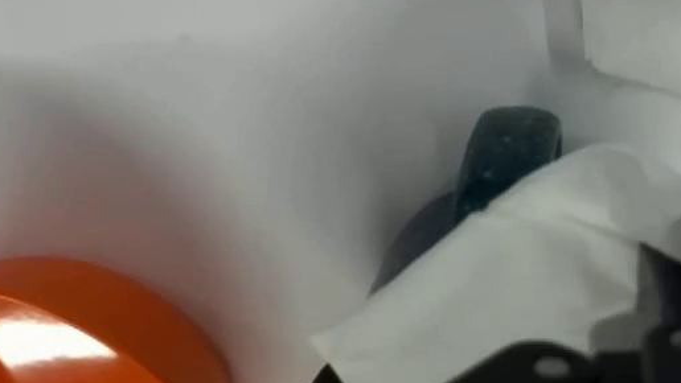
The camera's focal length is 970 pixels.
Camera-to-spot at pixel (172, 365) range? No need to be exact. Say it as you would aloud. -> thirty-five centimetres
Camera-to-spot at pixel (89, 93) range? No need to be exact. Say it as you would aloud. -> thirty-six centimetres
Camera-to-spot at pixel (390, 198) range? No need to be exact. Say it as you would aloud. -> thirty-four centimetres
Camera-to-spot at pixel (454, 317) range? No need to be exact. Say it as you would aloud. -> seventeen centimetres
